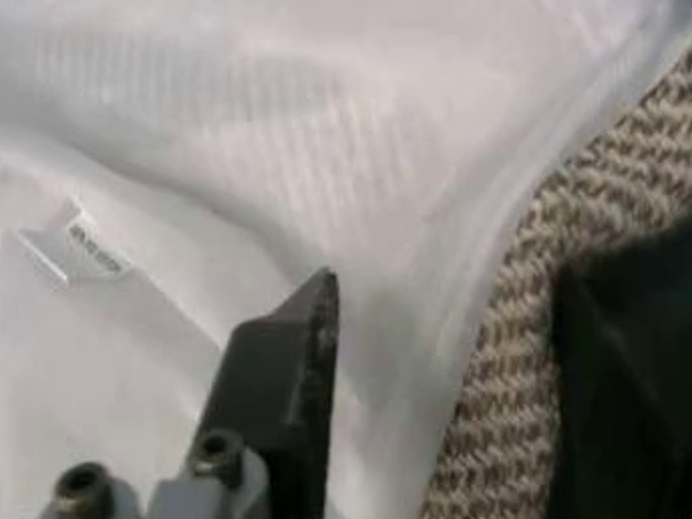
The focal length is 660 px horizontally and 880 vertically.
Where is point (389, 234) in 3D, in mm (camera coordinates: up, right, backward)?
(4, 11, -162)

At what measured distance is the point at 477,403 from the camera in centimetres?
14.0

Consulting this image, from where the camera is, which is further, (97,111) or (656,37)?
(97,111)

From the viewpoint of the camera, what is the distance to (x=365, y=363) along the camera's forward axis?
0.157 meters

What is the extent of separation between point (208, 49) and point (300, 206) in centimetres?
4.9

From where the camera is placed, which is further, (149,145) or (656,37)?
(149,145)

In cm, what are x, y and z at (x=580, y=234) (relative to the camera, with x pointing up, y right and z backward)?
(0.4, 5.1, -13.9)

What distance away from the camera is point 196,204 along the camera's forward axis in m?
0.183

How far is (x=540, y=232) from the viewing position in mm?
139

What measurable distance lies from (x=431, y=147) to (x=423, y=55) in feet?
0.061

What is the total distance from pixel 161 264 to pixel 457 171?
0.080 meters

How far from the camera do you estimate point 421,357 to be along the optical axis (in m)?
0.148

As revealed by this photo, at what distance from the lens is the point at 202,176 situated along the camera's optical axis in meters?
0.186

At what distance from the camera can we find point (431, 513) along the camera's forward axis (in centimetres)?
14.1

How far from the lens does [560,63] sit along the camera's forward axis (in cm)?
14.7

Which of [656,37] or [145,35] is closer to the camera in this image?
[656,37]

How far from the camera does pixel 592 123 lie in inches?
5.51

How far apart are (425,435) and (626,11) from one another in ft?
0.271

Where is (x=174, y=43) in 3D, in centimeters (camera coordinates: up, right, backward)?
(4.7, -5.0, -19.8)

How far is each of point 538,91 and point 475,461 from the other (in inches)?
2.53

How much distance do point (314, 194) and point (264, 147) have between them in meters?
0.019
